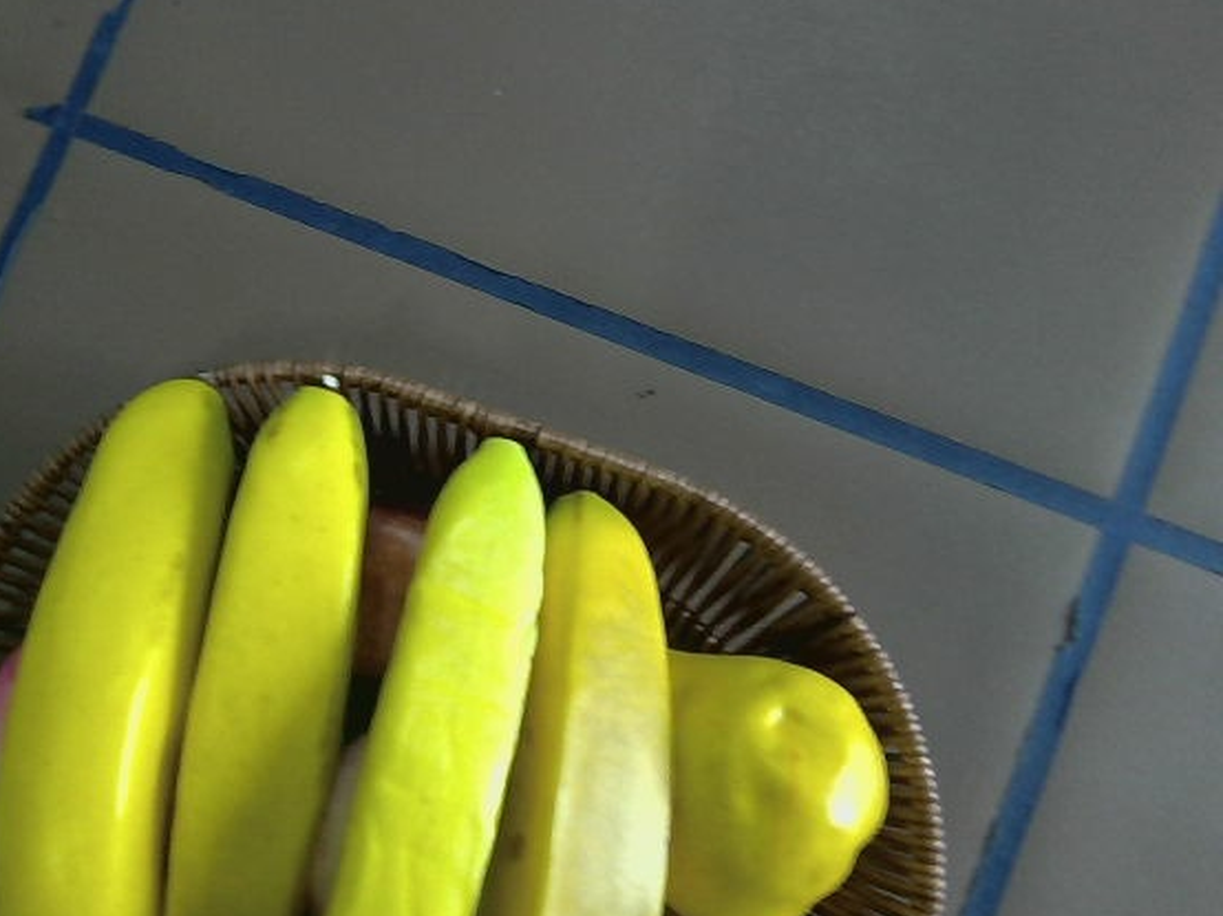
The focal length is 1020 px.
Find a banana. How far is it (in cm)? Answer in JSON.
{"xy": [122, 603], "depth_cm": 24.3}
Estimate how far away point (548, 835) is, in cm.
23.6
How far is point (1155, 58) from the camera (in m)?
0.349
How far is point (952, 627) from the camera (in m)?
0.336
